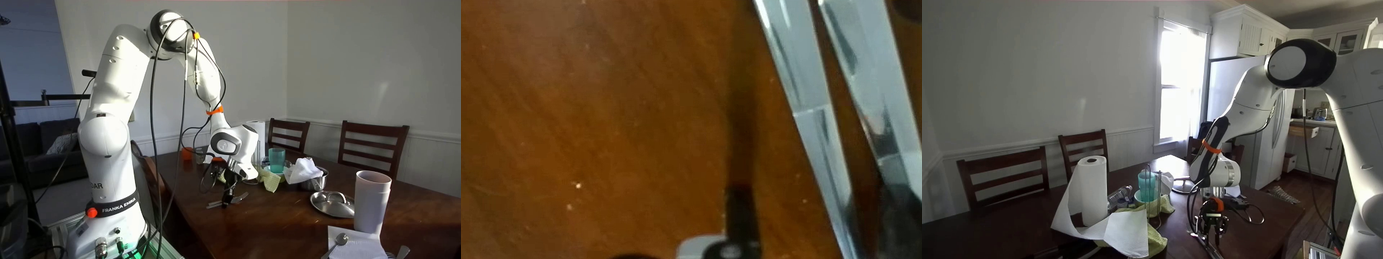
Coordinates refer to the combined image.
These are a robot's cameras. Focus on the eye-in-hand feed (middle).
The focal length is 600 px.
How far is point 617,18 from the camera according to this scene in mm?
173

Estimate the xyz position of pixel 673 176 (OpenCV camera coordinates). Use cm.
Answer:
(-0.5, 1.4, 17.2)

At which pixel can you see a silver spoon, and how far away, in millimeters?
[825,157], 173 millimeters

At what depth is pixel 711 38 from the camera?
0.571ft

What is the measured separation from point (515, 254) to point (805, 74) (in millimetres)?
97

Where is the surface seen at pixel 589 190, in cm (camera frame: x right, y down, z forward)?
(-2.9, 1.7, 17.1)

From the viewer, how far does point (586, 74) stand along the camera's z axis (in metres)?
0.172

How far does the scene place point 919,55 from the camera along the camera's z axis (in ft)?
0.579

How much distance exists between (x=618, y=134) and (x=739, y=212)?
0.046 metres

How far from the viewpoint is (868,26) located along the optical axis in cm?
17.4

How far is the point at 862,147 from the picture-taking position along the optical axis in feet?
0.572

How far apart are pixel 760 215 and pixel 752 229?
0.037 m

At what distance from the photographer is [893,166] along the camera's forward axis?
0.571 feet

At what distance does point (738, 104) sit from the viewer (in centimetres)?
17.4
